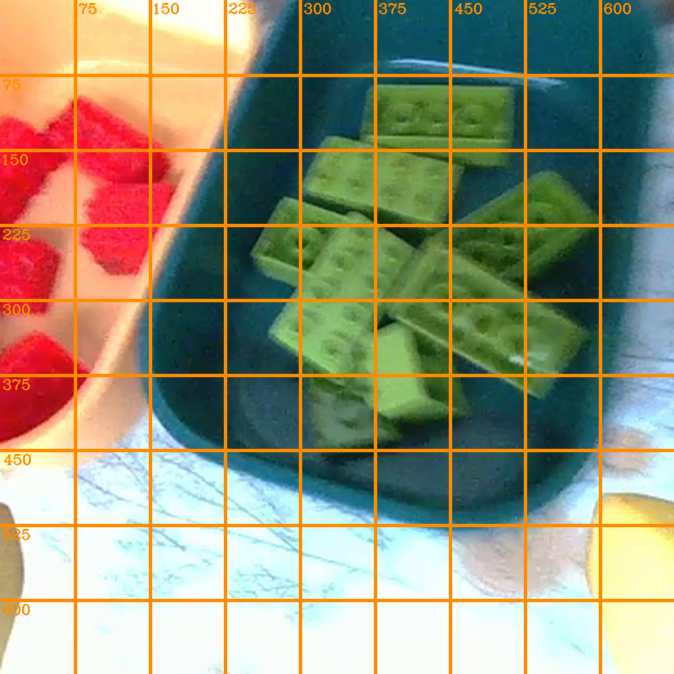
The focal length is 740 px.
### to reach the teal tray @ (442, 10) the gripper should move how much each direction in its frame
71 mm right; 30 mm up; 297 mm forward

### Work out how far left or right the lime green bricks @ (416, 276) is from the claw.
47 mm right

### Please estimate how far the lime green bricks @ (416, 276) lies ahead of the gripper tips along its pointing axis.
186 mm

